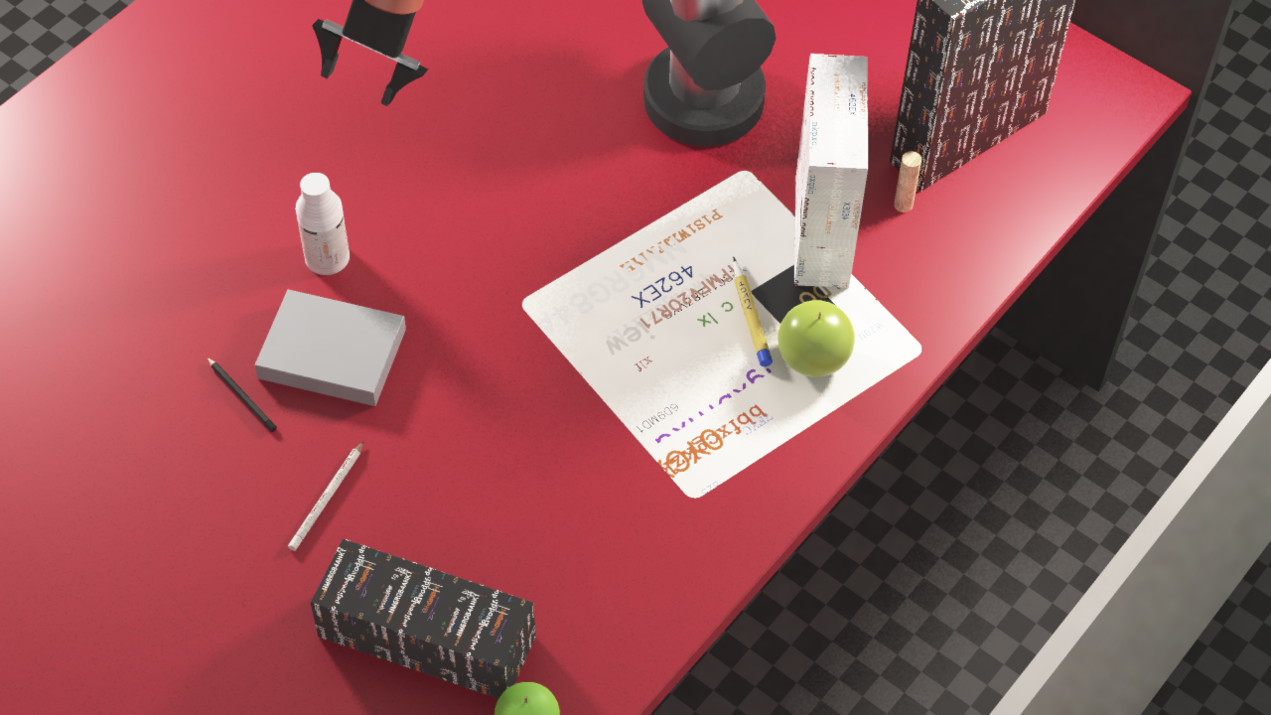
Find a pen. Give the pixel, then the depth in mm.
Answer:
[325,498], 2251 mm

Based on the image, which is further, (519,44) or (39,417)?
(519,44)

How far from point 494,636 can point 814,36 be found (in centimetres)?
89.2

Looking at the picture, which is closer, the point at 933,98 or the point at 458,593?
the point at 458,593

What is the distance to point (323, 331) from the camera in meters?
2.344

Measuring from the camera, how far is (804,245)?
2356 millimetres

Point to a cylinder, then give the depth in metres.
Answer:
(908, 182), 2.430 metres

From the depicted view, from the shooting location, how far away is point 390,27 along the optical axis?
2192 millimetres

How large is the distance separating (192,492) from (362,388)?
0.202 meters

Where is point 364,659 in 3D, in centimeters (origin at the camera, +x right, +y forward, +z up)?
(-26.2, 216.1, -29.2)

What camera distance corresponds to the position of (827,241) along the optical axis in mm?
2348

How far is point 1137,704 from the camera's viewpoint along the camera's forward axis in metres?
2.711

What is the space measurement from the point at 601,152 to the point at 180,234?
0.475m

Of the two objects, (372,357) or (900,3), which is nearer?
(372,357)

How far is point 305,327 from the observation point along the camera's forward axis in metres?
2.346

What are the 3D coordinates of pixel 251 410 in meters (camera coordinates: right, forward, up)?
(-0.397, 2.313, -0.055)

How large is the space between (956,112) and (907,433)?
74.4 cm

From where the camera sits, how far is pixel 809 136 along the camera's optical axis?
2.268 m

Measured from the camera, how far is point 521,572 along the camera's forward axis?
2.217 metres
